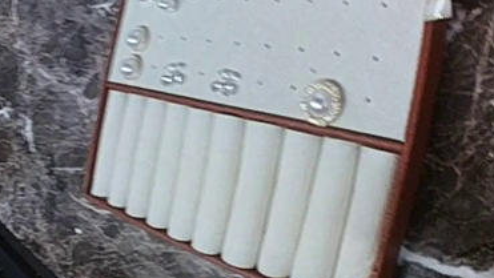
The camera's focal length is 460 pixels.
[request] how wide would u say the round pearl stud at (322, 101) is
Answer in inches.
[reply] around 0.6 inches
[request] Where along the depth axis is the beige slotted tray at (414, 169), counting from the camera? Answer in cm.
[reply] around 14.5 centimeters
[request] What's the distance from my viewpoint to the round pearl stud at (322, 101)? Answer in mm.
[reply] around 153 millimeters
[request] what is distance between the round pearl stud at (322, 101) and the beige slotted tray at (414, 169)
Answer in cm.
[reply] around 3.9 centimeters
